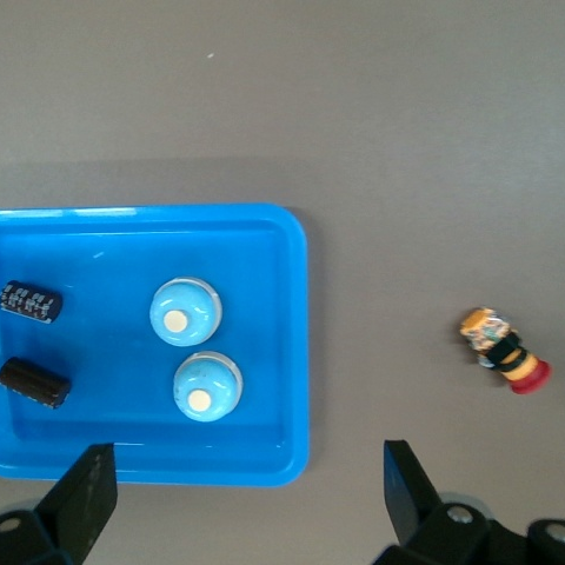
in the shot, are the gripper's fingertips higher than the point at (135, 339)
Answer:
No.
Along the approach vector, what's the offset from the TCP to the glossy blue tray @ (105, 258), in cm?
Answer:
About 27.7 centimeters.
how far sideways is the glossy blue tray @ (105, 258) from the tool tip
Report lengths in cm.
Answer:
Left: 15.2 centimeters.
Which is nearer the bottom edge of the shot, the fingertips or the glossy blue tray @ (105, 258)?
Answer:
The fingertips.
